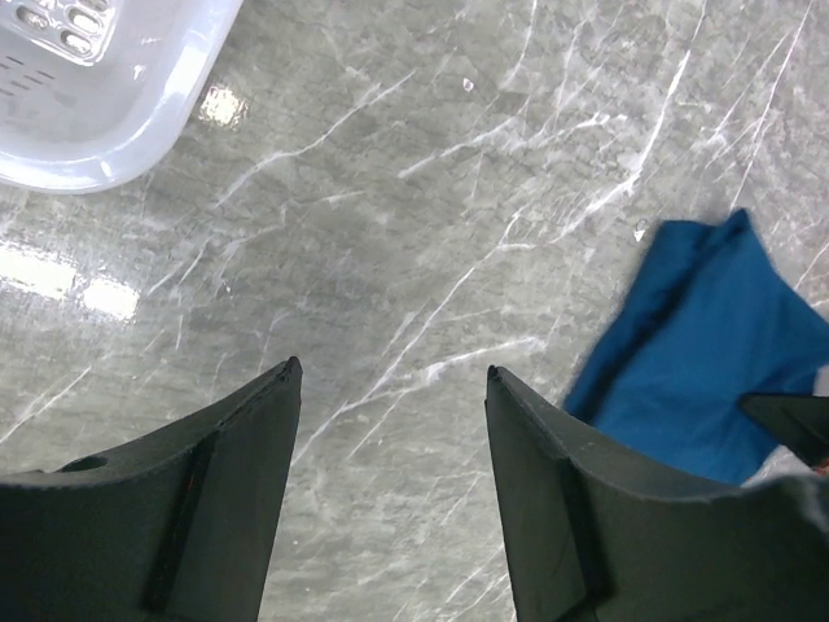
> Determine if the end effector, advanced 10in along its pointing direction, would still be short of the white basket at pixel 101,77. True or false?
false
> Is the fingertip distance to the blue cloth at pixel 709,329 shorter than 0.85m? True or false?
true
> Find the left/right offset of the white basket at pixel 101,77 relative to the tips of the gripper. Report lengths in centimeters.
left by 13.5
